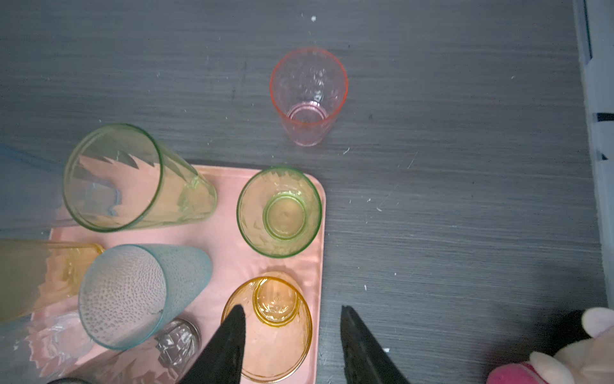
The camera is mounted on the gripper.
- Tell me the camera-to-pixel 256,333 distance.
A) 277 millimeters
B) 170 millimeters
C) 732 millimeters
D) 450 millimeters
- A
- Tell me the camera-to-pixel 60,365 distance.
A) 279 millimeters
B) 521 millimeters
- A
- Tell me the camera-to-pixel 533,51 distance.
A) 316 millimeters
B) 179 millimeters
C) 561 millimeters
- A
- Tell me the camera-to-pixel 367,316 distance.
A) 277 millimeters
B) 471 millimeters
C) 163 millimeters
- A
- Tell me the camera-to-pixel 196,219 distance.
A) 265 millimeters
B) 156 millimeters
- A
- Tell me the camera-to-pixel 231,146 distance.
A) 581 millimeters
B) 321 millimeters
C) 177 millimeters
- B
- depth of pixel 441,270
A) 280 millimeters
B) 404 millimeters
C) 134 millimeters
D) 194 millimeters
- A
